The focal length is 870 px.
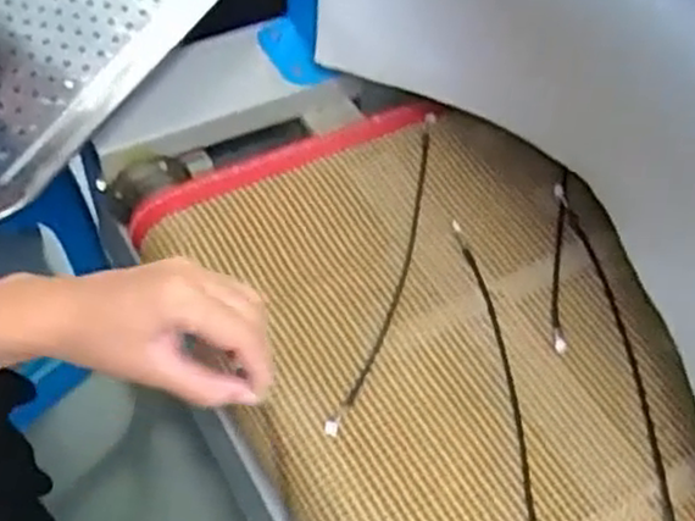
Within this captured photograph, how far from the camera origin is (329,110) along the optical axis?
0.682 meters

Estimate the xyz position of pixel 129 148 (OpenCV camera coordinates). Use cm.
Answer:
(-15.2, -7.9, 62.5)

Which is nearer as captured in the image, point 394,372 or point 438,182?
point 394,372

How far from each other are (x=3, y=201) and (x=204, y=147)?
0.516 feet

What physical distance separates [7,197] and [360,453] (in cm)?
28.0

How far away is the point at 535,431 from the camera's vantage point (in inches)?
20.43

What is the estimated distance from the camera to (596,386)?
539mm

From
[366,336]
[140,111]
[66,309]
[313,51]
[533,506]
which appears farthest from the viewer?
[313,51]

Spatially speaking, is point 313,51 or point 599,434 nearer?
point 599,434

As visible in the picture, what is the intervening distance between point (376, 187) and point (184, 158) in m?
0.149

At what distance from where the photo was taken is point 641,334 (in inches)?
22.38

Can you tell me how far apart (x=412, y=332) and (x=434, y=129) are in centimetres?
18.7

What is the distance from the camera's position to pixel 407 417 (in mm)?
515

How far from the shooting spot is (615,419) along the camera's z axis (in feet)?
1.729

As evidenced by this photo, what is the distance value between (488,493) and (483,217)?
0.682 feet

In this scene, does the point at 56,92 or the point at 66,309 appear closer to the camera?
the point at 66,309

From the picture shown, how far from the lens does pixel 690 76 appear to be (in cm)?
39.0

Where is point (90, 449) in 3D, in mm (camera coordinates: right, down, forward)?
(-313, 233, 1079)

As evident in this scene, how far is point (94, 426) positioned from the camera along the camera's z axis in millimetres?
1082

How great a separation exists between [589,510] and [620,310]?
15.2cm

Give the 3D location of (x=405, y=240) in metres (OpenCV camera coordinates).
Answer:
(0.041, -0.013, 0.603)

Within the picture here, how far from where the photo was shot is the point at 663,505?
493 mm

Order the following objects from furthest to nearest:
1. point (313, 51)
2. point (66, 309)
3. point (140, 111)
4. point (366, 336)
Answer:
point (313, 51), point (140, 111), point (366, 336), point (66, 309)
